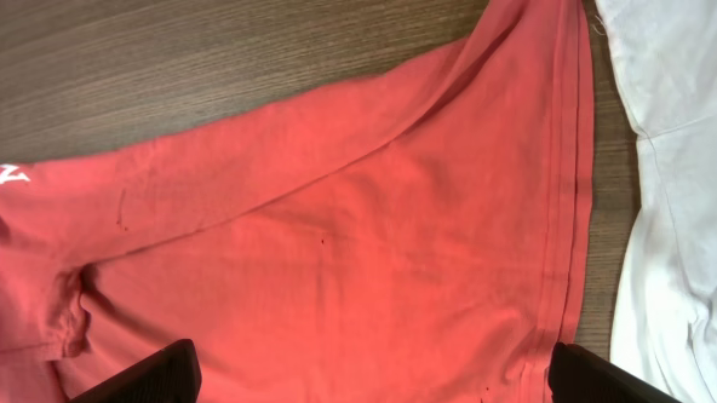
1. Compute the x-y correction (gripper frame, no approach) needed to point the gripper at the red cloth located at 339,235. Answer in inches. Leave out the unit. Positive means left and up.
[1.2, -2.2]
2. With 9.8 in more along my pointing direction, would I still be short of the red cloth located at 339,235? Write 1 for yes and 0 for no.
0
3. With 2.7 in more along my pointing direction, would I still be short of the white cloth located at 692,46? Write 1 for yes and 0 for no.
1
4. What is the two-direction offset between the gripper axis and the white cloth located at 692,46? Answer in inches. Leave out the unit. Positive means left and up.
[-6.2, 2.7]
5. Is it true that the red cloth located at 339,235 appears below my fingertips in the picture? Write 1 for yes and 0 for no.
0
